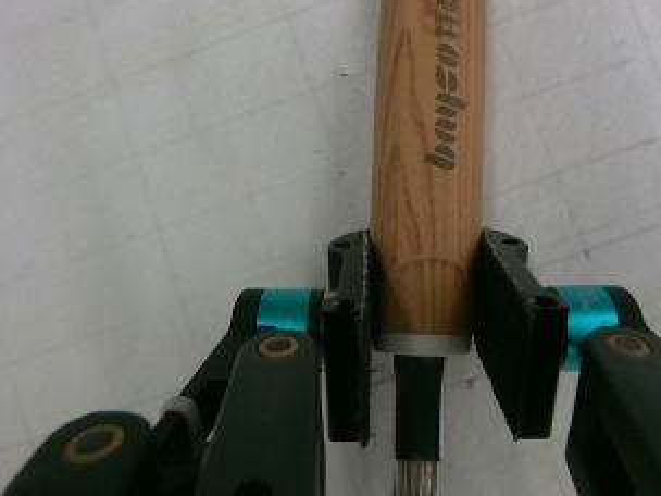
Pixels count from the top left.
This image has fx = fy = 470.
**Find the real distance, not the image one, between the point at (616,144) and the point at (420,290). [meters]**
Somewhere around 0.067 meters.

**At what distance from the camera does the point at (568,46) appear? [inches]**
It's roughly 4.2 inches from the lens.

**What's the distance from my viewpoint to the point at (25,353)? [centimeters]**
Approximately 12.6 centimeters.

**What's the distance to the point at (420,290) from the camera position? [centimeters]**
The camera is 7.7 centimeters from the point at (420,290).

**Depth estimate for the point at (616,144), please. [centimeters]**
It's 10.5 centimeters away.

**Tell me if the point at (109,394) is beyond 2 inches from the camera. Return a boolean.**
True

